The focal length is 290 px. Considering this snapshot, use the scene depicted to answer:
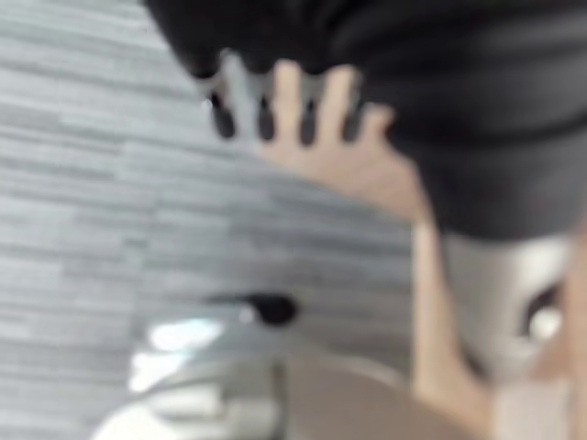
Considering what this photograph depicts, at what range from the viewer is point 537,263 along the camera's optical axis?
0.127 meters

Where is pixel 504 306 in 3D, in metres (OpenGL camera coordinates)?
(0.108, -0.037, -0.152)

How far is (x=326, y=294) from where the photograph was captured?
0.644 metres

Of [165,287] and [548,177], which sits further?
[165,287]

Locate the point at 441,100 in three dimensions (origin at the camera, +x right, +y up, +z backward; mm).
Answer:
(44, 42, -90)

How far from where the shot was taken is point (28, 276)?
54.3cm

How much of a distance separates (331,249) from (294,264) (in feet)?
0.296

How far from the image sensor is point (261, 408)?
0.205 meters

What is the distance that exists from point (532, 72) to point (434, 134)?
0.029m

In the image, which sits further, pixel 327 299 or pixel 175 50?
pixel 327 299

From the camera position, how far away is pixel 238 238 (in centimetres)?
60.4

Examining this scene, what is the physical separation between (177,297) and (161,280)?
1.79 inches

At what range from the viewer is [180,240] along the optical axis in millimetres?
588

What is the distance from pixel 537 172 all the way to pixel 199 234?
0.577 metres

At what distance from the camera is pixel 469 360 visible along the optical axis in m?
0.224

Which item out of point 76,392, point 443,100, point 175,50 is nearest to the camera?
point 443,100

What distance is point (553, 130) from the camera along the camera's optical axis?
0.086 meters

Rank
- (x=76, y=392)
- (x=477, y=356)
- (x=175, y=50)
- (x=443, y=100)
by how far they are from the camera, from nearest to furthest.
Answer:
1. (x=443, y=100)
2. (x=175, y=50)
3. (x=477, y=356)
4. (x=76, y=392)

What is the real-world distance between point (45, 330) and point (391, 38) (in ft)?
2.382

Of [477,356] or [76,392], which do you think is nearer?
[477,356]

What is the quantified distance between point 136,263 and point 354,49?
23.61 inches

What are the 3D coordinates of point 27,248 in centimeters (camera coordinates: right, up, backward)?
(-51.8, -2.4, -54.6)

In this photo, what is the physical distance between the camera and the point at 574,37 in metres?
0.069
